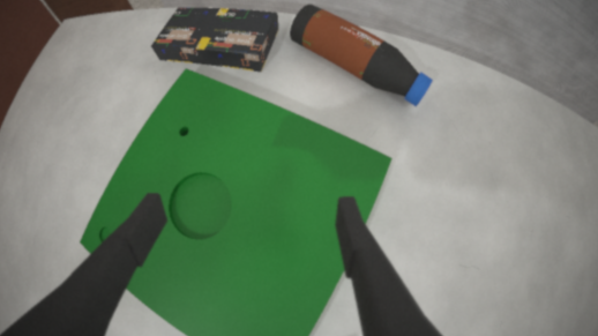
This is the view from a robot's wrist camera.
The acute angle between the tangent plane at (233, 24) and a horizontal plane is 0 degrees.
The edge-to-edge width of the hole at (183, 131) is 0.9 cm.
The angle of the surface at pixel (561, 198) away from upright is 90 degrees.
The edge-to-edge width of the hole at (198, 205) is 5.1 cm.
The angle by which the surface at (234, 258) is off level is 0 degrees.
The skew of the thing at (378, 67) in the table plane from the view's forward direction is 54 degrees.
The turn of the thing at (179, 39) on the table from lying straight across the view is 13 degrees.
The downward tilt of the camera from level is 72 degrees.
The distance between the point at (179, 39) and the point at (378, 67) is 19.4 cm.
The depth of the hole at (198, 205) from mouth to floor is 0.6 cm.
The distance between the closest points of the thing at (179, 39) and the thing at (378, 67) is 2.0 cm.
